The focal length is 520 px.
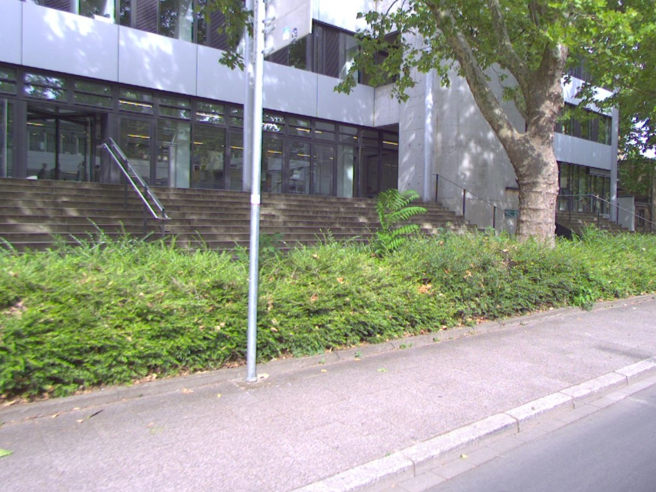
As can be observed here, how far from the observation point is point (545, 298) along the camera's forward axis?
8081 millimetres

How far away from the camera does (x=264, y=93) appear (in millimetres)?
4573

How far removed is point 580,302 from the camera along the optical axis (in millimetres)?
8449

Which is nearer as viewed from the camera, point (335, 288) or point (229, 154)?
point (335, 288)

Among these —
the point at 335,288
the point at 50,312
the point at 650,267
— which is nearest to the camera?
the point at 50,312

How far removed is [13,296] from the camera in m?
4.33

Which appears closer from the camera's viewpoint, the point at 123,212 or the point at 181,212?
the point at 123,212

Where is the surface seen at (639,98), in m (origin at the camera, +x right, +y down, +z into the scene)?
(12.92, -5.90, 20.86)

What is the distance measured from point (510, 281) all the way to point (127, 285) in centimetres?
518

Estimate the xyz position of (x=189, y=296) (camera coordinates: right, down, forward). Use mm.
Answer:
(-1271, 447, 4947)

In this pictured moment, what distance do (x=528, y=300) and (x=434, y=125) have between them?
13.3 meters

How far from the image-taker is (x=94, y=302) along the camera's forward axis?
14.5 feet

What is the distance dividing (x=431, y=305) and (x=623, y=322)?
3337mm

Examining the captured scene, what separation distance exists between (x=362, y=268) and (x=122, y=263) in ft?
8.85

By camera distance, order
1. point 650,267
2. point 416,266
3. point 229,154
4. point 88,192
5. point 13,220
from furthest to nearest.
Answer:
point 229,154 → point 88,192 → point 650,267 → point 13,220 → point 416,266

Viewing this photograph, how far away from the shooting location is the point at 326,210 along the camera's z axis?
15.0 metres

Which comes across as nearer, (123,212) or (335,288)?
(335,288)

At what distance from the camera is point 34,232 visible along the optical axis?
958cm

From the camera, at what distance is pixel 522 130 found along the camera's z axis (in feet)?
30.2

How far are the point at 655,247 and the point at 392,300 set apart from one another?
999 cm

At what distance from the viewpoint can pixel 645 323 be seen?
7.57m

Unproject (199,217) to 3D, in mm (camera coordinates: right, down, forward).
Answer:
(-2906, -625, 12071)

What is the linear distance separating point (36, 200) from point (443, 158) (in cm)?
1374
